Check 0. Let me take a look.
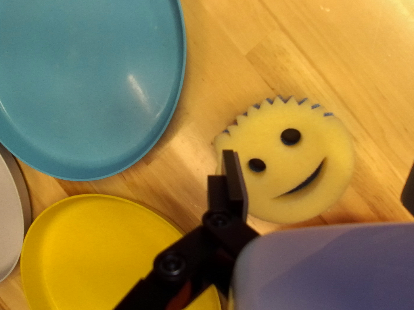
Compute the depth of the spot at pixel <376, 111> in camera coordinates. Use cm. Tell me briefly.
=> It's roughly 24.7 centimeters from the lens.
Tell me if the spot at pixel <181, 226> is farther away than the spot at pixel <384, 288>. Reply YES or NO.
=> YES
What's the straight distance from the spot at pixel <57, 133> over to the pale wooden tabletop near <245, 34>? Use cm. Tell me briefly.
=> Around 21.9 centimeters.
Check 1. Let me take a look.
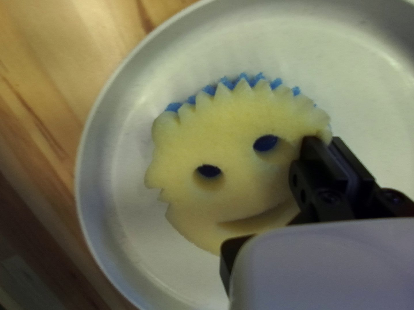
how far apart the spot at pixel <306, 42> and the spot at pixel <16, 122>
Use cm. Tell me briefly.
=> I'd say 18.6 centimeters.
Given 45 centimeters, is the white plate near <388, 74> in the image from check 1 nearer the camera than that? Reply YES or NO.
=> YES
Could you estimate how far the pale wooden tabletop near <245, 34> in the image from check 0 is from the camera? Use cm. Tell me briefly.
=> Roughly 26.1 centimeters.
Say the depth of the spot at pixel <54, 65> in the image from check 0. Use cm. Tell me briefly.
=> 31.2 centimeters or so.
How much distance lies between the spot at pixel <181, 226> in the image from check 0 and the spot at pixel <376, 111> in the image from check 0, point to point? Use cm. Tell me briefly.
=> 20.6 centimeters
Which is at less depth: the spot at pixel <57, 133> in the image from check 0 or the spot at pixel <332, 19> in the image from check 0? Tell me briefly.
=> The spot at pixel <332, 19> in the image from check 0 is closest.
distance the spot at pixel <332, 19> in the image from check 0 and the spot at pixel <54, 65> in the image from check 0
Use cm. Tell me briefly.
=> 26.2 centimeters
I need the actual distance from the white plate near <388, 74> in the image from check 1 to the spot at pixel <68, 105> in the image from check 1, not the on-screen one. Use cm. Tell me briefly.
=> Around 19.3 centimeters.
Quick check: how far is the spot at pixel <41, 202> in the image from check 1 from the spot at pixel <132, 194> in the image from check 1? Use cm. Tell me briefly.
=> Approximately 6.9 centimeters.
